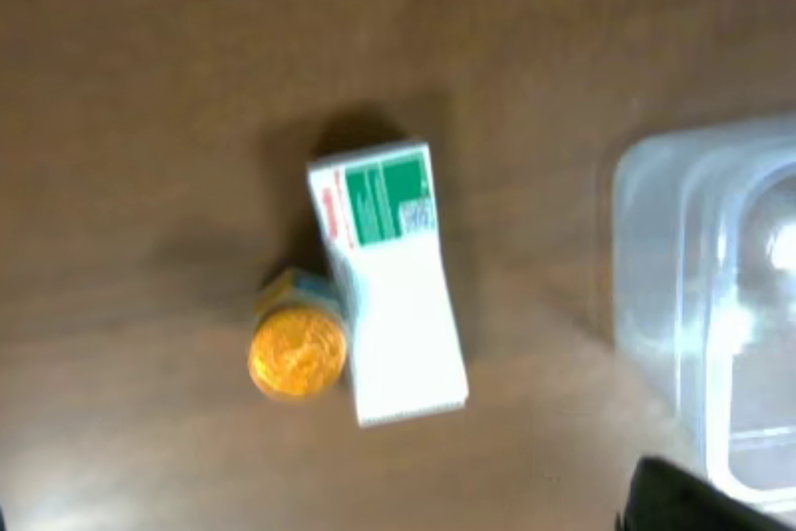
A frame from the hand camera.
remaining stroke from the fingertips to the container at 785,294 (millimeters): 209
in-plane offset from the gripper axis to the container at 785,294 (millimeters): 231 right, 80 down
